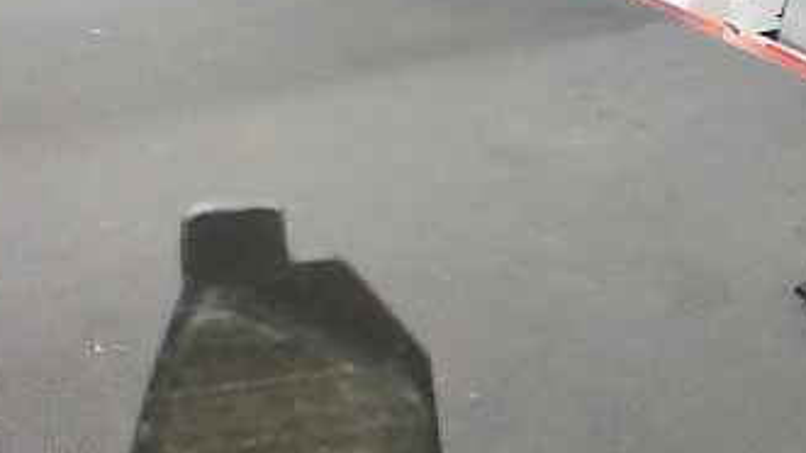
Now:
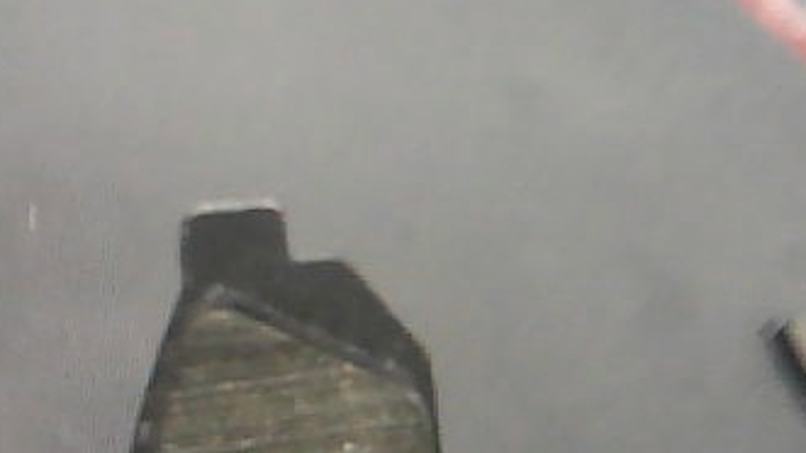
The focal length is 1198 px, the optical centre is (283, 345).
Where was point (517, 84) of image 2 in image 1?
[507, 146]
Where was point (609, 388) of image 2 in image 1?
[663, 371]
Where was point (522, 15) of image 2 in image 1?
[496, 92]
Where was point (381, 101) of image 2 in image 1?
[386, 187]
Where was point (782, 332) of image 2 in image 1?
out of view
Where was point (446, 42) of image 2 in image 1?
[433, 128]
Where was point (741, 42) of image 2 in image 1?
[706, 66]
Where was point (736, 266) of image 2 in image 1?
[755, 246]
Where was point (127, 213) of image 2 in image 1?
hidden
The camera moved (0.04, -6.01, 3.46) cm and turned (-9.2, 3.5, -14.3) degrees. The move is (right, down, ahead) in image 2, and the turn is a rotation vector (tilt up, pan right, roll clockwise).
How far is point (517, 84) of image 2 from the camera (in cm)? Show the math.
Same point in image 1: (507, 146)
Lens distortion: small
Without the rotation = (507, 146) rotated by (9.2, -3.5, 14.3) degrees = (507, 2)
Shift in y = 2 - 84 = -82 px
Pixels from centre = 2 - 345 = -343 px
Depth = (focal length * move down - pixels from centre * move ahead) / shift = (1198 * (-6.01) - (-343) * 3.46) / (-82) = (-7199.98 - (-1186.78)) / (-82) = -6013.2 / (-82) = 73.3 cm
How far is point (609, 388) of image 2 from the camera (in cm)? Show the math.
Same point in image 1: (663, 371)
Lens distortion: small
Without the rotation = (663, 371) rotated by (9.2, -3.5, 14.3) degrees = (591, 264)
Shift in y = 264 - 388 = -124 px
Pixels from centre = 264 - 345 = -81 px
Depth = (focal length * move down - pixels from centre * move ahead) / shift = (1198 * (-6.01) - (-81) * 3.46) / (-124) = (-7199.98 - (-280.26)) / (-124) = -6919.72 / (-124) = 55.8 cm
